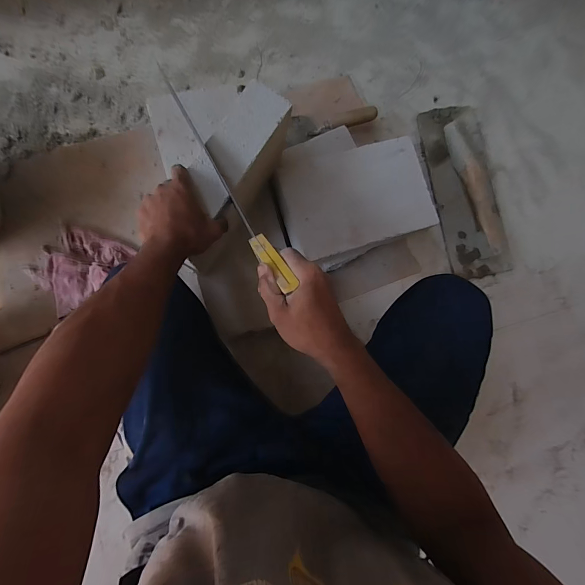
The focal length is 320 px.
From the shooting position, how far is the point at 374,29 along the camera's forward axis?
831mm

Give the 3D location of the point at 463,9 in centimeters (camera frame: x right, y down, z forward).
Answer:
(48.7, -80.9, 91.3)

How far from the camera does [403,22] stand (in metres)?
0.848

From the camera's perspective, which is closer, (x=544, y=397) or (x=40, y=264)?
(x=40, y=264)

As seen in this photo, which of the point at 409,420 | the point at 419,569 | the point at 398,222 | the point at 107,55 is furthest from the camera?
the point at 107,55

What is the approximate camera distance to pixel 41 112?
2.303 ft

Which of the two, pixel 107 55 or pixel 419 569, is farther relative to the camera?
pixel 107 55

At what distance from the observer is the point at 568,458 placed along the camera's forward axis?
2.705 feet

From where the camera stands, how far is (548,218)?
2.832 feet

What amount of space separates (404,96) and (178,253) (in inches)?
30.12

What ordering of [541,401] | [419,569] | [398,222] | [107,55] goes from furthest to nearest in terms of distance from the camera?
[541,401], [107,55], [398,222], [419,569]

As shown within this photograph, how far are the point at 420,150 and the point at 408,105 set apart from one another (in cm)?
12.7

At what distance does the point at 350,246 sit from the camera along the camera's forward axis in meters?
0.627

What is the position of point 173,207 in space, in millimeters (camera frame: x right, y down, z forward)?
(-158, -112, 421)

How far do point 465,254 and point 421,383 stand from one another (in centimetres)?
47.3

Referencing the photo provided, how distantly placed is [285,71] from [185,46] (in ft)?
0.797

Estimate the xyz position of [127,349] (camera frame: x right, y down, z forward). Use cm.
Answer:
(-15.7, 5.4, 30.3)

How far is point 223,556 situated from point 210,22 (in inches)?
39.93

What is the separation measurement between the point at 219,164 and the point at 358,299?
17.69 inches

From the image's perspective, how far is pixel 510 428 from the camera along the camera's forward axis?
0.797m

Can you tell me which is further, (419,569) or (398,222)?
(398,222)

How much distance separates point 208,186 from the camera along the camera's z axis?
1.567 feet

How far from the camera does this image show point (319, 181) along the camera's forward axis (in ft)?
2.092
